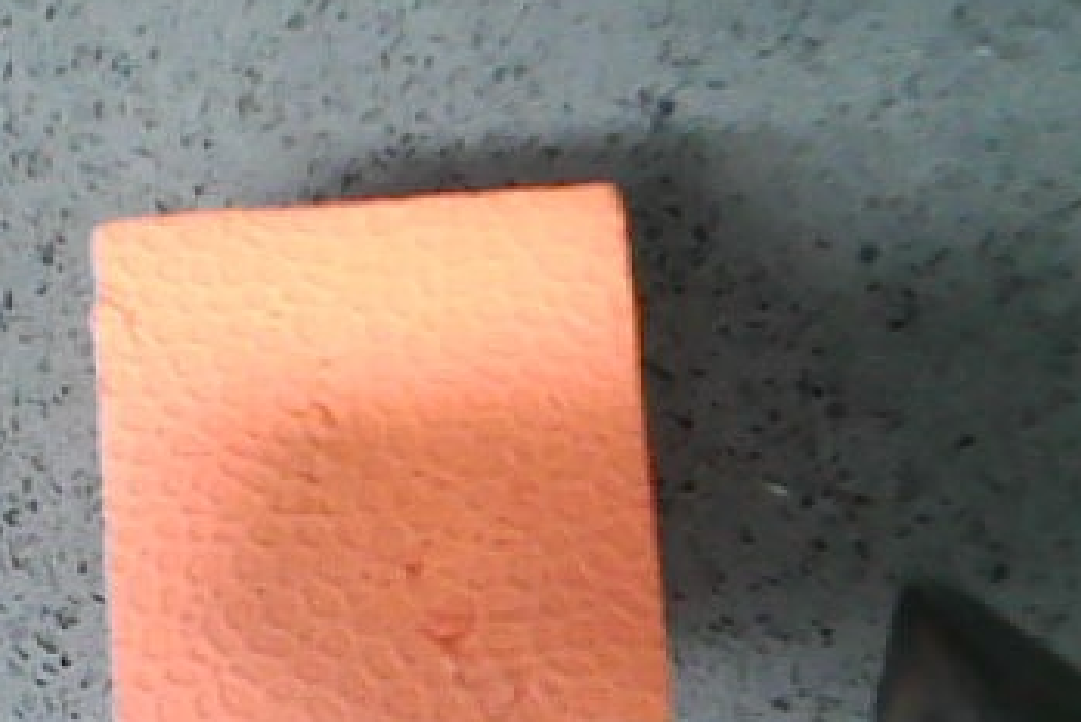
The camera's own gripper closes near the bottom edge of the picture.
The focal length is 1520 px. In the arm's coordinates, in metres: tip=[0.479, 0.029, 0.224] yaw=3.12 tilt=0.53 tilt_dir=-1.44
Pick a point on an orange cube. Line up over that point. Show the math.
Orange cube: pixel (382, 472)
Spot straight below the gripper: (455, 667)
Offset right in the picture ≈ -0.007 m
Offset up in the picture ≈ 0.021 m
Picture right, in the arm's axes = (cos(yaw), sin(yaw)) = (cos(3.12), sin(3.12)) = (-1.000, 0.022)
Picture up, in the arm's axes = (-sin(yaw), cos(yaw)) = (-0.022, -1.000)
Move = offset right × picture right + offset up × picture up = -0.007 × (-1.000, 0.022) + 0.021 × (-0.022, -1.000) = (0.007, -0.021) m
Goal = tip + move = (0.479, 0.029) + (0.007, -0.021) = (0.486, 0.008) m
Distance to move = √(0.007² + (-0.021)²) = 0.022 m
Already lined up (within 0.02 m)? 0.022 ≥ 0.02, so no
